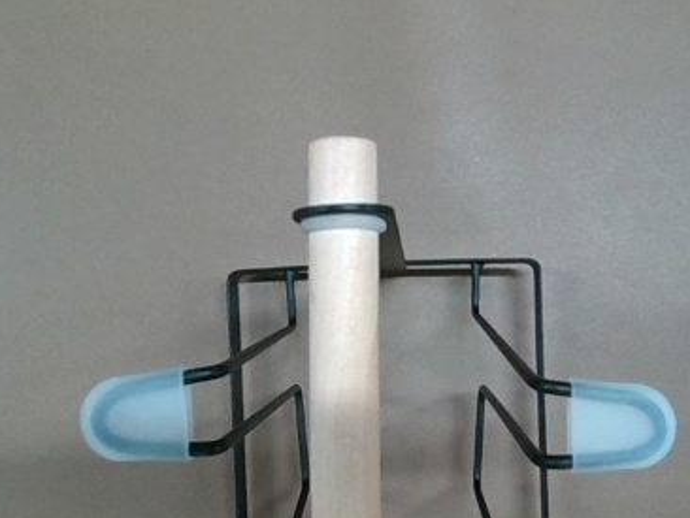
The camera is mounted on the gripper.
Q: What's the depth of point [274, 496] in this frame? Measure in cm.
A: I'd say 31.8 centimeters.
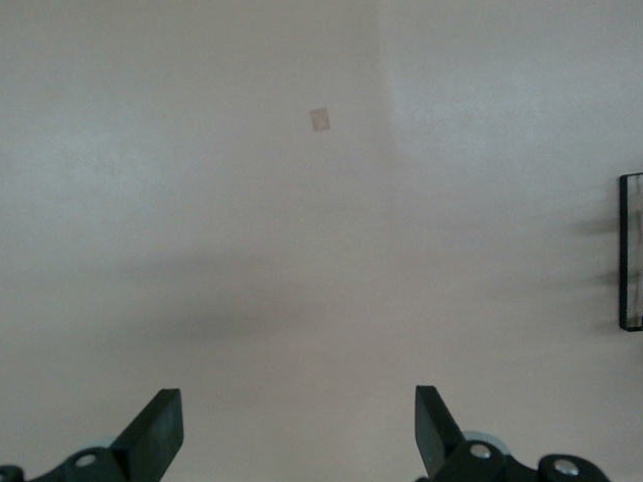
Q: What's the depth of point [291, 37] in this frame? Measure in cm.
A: I'd say 52.9 centimeters.
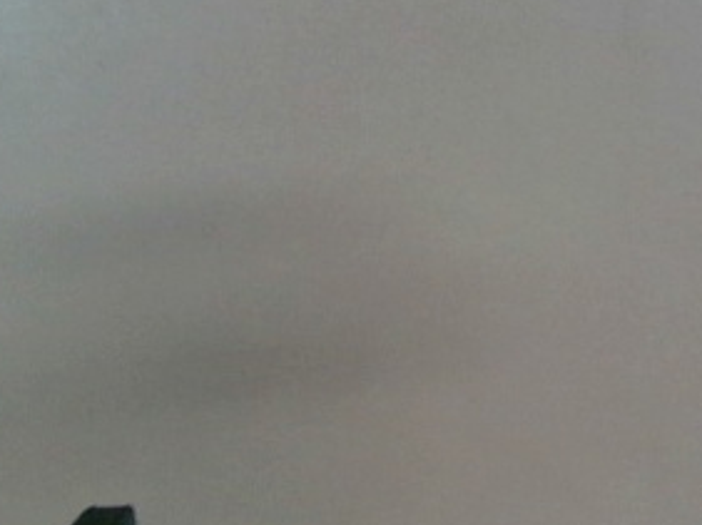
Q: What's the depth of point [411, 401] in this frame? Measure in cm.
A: I'd say 61.8 centimeters.
